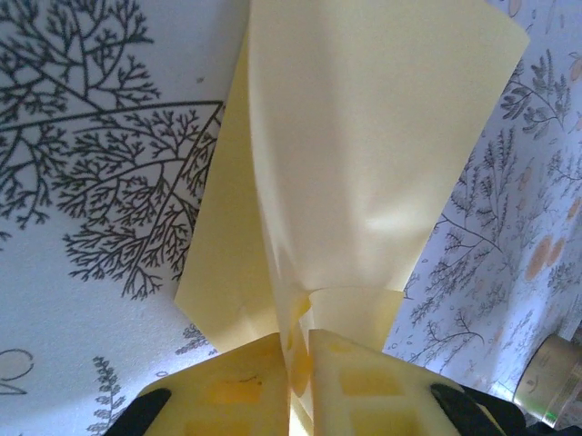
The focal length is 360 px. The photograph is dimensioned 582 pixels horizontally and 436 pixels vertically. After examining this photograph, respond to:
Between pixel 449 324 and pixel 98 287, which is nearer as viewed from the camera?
pixel 98 287

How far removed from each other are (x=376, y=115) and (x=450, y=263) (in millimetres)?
104

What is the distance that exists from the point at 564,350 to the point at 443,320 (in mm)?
301

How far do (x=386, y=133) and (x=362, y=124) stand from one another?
0.46 inches

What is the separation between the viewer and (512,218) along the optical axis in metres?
0.207

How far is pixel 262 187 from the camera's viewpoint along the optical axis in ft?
0.295

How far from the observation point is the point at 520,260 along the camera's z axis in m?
0.245

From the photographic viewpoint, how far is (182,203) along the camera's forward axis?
0.080 metres

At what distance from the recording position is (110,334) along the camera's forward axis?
8.0cm

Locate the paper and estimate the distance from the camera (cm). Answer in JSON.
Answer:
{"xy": [364, 136], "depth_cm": 10.6}

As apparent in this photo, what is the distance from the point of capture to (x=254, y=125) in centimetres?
8.4

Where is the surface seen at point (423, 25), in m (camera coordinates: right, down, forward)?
(0.039, -0.058, 0.105)

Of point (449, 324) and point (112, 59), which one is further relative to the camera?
point (449, 324)

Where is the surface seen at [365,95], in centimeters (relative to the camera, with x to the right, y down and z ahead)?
(2.0, -3.5, 10.1)

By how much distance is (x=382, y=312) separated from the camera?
0.150 metres

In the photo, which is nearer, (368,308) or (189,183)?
(189,183)

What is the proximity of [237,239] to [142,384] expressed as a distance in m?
0.045

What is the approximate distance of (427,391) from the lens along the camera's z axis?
0.201 feet
